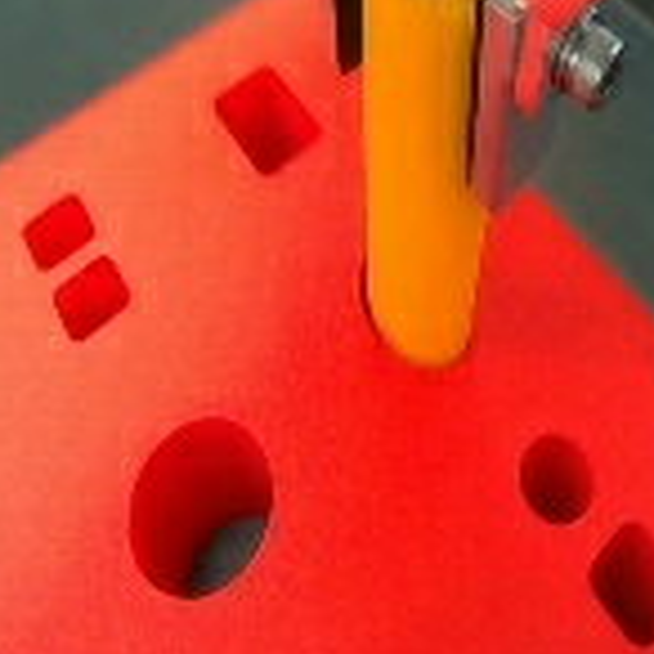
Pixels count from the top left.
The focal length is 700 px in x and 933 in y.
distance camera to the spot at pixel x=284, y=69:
244 mm
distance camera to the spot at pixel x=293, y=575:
170 mm
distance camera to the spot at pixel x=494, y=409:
181 mm
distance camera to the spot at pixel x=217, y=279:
208 mm
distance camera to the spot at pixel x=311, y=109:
234 mm
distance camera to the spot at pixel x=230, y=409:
190 mm
